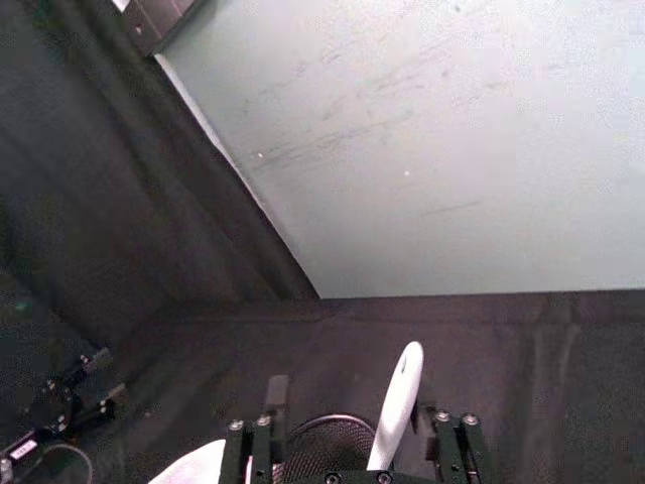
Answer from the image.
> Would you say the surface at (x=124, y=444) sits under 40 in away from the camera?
yep
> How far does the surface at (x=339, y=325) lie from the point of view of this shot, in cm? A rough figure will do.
roughly 51 cm
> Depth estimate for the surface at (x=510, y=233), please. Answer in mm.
roughly 711 mm
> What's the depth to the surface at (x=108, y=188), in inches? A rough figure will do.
roughly 34 in
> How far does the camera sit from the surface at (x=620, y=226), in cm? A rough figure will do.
roughly 61 cm
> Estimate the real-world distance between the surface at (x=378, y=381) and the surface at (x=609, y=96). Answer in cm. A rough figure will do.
roughly 48 cm
